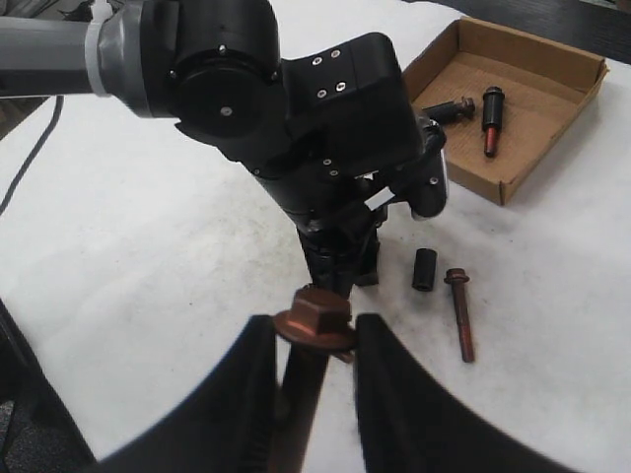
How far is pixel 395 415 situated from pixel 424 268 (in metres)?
0.349

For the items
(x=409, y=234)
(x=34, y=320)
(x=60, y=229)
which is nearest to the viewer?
(x=409, y=234)

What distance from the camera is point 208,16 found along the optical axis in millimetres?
226

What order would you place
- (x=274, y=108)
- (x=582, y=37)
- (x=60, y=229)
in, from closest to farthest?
1. (x=274, y=108)
2. (x=582, y=37)
3. (x=60, y=229)

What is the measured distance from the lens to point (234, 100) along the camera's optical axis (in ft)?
0.777

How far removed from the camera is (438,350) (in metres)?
0.393

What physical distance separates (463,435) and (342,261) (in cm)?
28.8

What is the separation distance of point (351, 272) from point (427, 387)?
271mm

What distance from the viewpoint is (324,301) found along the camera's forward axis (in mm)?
114

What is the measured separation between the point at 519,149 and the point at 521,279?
0.129 meters

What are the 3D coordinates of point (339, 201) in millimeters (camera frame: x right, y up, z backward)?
(16, 8, -323)

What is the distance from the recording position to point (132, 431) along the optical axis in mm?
447

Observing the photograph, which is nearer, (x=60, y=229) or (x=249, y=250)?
(x=249, y=250)

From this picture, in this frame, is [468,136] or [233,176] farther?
[233,176]

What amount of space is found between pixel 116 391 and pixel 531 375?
375mm

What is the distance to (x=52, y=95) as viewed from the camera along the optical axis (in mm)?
258

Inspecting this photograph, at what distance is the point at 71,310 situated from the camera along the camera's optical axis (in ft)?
1.774

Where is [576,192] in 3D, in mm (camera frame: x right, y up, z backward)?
(224, 18, -419)

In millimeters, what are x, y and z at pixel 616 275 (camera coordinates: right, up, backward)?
(233, -48, -377)

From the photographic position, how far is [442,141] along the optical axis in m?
0.331

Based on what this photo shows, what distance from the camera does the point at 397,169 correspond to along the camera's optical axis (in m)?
0.312

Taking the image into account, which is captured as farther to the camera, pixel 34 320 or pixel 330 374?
pixel 34 320

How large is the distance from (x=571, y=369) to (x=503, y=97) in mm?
257
